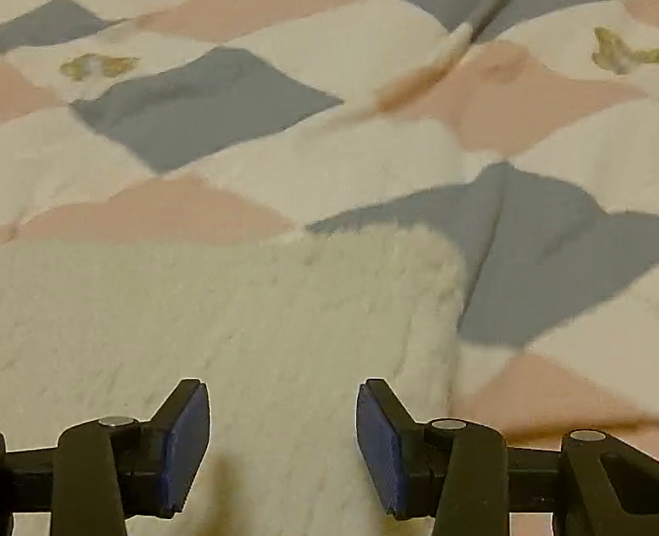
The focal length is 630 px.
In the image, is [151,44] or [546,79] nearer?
[546,79]

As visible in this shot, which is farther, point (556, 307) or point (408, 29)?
point (408, 29)

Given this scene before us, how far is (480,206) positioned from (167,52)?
309 millimetres

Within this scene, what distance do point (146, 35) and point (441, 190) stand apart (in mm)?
334

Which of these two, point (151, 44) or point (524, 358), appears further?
point (151, 44)

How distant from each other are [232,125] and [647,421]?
0.32m

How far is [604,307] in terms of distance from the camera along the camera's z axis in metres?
0.30

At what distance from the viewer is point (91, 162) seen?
1.426 feet

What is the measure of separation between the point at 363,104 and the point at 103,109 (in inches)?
8.27

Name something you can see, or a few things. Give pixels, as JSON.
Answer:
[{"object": "fleece", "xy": [201, 323]}]

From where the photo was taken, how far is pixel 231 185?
0.37 meters

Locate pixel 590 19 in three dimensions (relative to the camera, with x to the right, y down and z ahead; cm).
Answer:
(22.2, -20.6, 47.3)

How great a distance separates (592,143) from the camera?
0.38m

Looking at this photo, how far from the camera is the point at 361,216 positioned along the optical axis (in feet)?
1.12

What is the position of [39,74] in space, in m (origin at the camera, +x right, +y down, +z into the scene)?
(-0.262, -0.176, 0.516)

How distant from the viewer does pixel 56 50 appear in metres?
0.54

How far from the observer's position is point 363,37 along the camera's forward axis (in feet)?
1.53

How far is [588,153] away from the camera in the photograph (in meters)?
0.38
